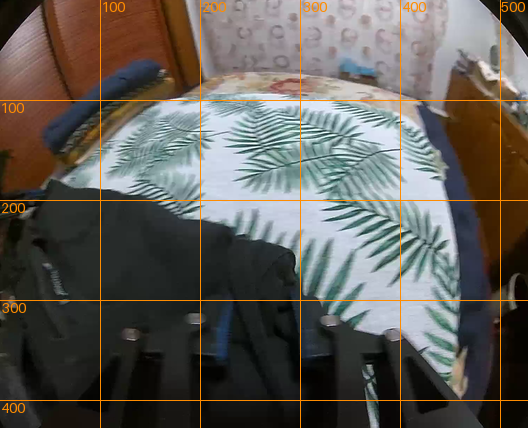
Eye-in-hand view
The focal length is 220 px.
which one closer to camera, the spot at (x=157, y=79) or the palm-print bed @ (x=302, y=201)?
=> the palm-print bed @ (x=302, y=201)
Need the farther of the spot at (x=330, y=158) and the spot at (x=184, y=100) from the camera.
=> the spot at (x=184, y=100)
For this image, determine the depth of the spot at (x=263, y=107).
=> 29.4cm
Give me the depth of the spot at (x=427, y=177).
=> 17.1cm
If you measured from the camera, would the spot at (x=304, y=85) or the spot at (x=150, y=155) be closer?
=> the spot at (x=150, y=155)
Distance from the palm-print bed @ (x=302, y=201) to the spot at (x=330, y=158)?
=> 6.3cm
